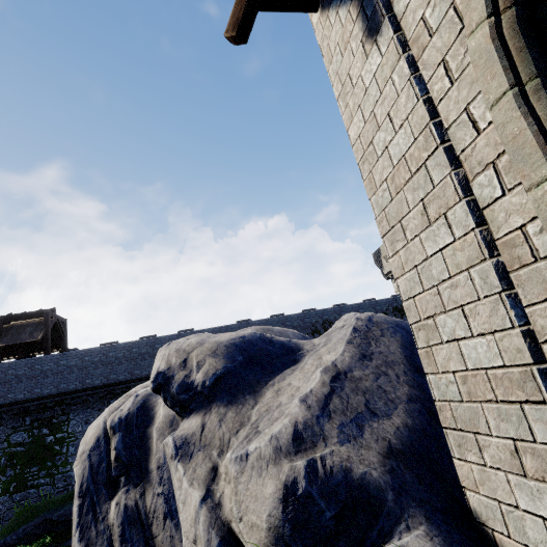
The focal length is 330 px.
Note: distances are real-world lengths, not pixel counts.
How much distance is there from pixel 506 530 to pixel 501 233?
172cm

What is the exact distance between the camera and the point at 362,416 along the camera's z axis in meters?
2.80

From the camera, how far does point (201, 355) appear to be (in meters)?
4.02

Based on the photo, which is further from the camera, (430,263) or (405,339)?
(405,339)

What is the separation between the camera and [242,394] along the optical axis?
11.5ft

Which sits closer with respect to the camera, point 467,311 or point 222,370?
point 467,311

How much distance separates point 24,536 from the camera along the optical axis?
14.7 meters

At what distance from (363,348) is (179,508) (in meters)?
2.40

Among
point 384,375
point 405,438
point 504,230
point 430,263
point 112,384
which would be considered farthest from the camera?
point 112,384

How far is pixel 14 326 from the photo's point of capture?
23797mm

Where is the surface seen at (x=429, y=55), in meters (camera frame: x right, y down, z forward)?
(0.97, -1.35, 2.07)

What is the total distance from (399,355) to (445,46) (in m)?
2.95

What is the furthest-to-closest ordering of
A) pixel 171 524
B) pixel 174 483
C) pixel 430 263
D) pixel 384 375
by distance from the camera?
pixel 171 524, pixel 384 375, pixel 174 483, pixel 430 263

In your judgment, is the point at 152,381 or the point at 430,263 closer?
the point at 430,263

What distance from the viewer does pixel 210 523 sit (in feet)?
8.13

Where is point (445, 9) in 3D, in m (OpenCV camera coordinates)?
(0.98, -1.49, 1.90)

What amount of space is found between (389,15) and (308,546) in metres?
3.58

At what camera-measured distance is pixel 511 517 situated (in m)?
1.86

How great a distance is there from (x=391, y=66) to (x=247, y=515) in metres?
3.32

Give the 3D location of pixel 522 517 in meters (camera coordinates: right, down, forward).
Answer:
(1.35, 1.33, 1.78)

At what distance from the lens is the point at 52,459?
20479 mm

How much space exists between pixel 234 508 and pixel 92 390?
917 inches

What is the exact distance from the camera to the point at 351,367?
3449 mm
